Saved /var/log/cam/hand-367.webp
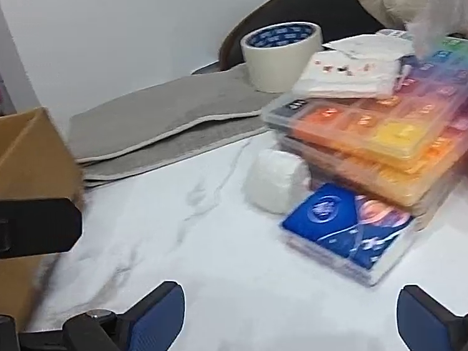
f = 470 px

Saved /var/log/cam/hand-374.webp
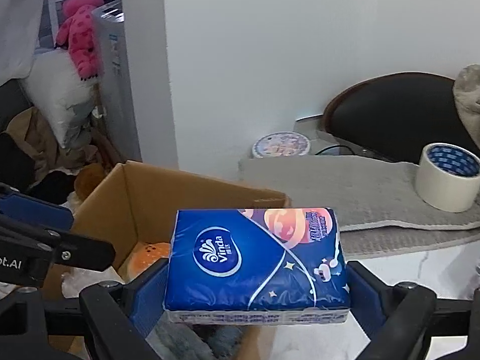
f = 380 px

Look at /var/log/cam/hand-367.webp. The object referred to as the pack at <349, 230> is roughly 0.074 m long.
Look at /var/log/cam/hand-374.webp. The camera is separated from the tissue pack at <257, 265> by 0.127 m.
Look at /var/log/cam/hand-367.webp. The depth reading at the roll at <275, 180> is 0.318 m.
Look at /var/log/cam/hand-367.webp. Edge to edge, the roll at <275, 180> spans 0.045 m.
